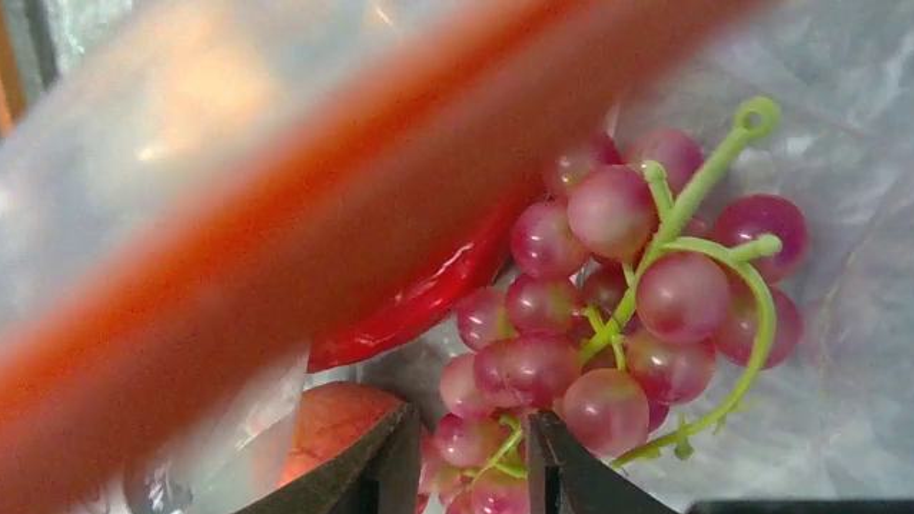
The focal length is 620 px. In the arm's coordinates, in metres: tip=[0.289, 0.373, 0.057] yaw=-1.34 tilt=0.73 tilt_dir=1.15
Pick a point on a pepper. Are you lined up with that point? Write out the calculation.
Pepper: at (412, 311)
Spot straight below the gripper: (504, 396)
Gap right in the picture ≈ -0.044 m
Gap up in the picture ≈ 0.007 m
Picture right, in the arm's axes = (cos(yaw), sin(yaw)) = (cos(-1.34), sin(-1.34)) = (0.229, -0.973)
Picture up, in the arm's axes = (-sin(yaw), cos(yaw)) = (0.973, 0.229)
Move = gap right * picture right + gap up * picture up = -0.044 * (0.229, -0.973) + 0.007 * (0.973, 0.229) = (-0.003, 0.044) m
New position = tip + move = (0.289, 0.373) + (-0.003, 0.044) = (0.286, 0.417) m
Distance to move = sqrt((-0.003)^2 + 0.044^2) = 0.044 m
Lined up (within 0.02 m)? 0.044 >= 0.02, so no
